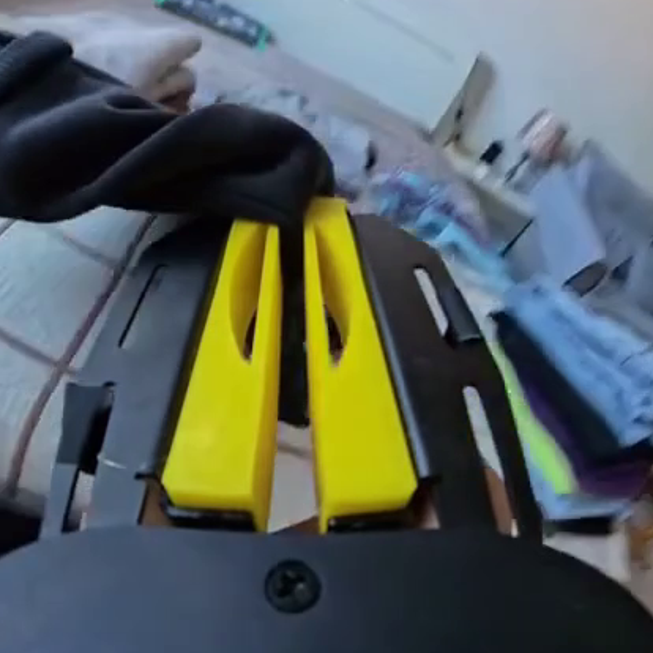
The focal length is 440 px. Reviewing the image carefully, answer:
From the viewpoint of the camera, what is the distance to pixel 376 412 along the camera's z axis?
0.243 ft

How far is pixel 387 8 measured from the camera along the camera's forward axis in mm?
1875

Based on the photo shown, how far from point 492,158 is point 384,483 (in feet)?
8.830

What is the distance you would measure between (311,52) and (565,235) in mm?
1595

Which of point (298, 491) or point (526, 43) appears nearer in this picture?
point (298, 491)

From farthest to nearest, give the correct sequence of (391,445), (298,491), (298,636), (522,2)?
(522,2) → (298,491) → (391,445) → (298,636)

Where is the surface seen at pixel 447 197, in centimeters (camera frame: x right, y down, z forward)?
(35.0, -36.0, 120.4)

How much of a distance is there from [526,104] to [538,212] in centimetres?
62.8

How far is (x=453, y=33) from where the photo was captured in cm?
194.4

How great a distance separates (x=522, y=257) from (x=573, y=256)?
0.375 metres

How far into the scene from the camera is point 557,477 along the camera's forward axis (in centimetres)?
62.0

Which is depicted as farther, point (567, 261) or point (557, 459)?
point (567, 261)

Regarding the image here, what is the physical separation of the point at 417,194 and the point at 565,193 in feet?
4.409

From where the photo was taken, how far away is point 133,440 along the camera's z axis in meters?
0.067

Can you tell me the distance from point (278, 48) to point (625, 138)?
2177 millimetres

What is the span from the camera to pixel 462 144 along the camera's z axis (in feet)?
7.777

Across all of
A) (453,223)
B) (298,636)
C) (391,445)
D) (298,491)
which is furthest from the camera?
(453,223)

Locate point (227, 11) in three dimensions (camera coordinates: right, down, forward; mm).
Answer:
(-468, -1495, 1736)

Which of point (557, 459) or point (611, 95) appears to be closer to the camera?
point (557, 459)

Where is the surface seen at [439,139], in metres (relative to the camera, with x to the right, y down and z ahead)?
(0.638, -1.015, 2.256)

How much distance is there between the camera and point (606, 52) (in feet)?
6.318

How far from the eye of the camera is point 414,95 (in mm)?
2155

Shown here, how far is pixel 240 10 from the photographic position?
6.137ft
